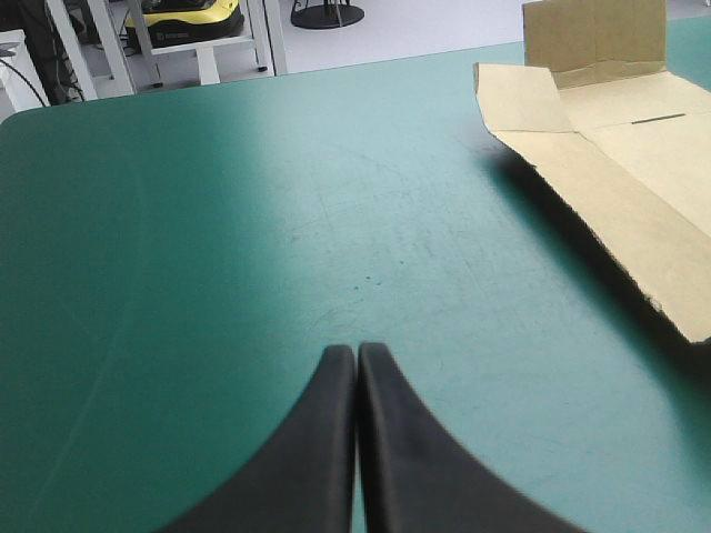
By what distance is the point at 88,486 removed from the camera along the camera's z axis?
292 mm

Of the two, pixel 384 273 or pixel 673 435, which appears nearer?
pixel 673 435

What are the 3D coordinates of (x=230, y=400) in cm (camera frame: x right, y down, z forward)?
(-7.2, 9.6, 32.8)

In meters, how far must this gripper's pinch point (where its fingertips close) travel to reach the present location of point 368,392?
0.03

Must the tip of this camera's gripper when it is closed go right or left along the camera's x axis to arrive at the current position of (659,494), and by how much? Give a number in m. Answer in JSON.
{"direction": "right", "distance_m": 0.145}

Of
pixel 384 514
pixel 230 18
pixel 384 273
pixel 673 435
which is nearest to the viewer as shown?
pixel 384 514

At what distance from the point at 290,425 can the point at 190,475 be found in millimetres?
241

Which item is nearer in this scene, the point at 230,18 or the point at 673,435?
the point at 673,435

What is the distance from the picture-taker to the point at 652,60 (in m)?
0.63

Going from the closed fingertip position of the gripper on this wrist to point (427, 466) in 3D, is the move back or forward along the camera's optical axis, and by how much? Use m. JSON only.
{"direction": "back", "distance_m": 0.048}

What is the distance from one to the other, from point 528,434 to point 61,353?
0.978 ft

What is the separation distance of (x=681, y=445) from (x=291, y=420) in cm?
27.8

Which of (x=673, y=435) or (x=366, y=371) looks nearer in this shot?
(x=366, y=371)

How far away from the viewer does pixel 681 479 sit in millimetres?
270

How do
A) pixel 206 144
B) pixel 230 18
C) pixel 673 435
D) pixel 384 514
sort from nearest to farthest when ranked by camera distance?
pixel 384 514, pixel 673 435, pixel 206 144, pixel 230 18

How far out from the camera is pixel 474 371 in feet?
1.08

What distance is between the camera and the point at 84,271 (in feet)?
1.44

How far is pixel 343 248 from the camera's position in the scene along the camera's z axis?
43.7 cm

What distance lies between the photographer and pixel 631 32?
2.021 ft

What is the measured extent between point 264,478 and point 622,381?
303 mm

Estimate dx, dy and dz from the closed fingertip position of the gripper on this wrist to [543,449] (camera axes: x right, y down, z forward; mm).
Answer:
(98, 78, 168)

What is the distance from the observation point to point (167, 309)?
39.6cm

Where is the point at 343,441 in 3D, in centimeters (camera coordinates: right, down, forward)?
(-0.1, 3.0, 8.1)

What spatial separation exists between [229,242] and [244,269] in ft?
0.13

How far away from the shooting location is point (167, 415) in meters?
0.32

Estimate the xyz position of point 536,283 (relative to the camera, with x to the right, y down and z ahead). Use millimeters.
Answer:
(130, 32, 387)

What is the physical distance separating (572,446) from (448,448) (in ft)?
0.81
